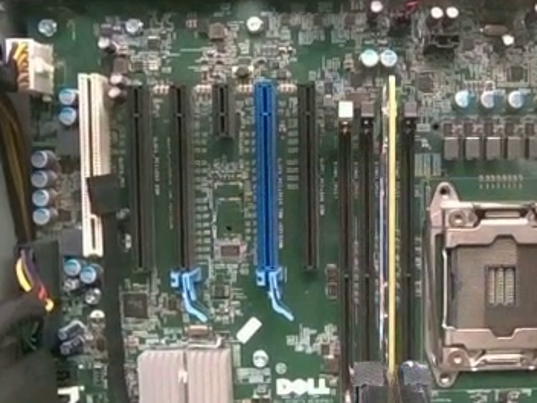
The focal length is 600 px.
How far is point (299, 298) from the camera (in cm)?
30.2
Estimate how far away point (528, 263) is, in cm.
30.1
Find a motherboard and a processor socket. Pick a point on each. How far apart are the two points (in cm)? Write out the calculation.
Motherboard: pixel (359, 179), depth ≈ 29.8 cm
Processor socket: pixel (501, 260), depth ≈ 30.1 cm
Offset in the image plane ≈ 8.2 cm
Depth offset = 30.1 - 29.8 = 0.3 cm
Total distance = √(offset in the image plane² + depth offset²) = √(8.2² + 0.3²) = 8.2 cm
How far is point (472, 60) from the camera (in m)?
0.30
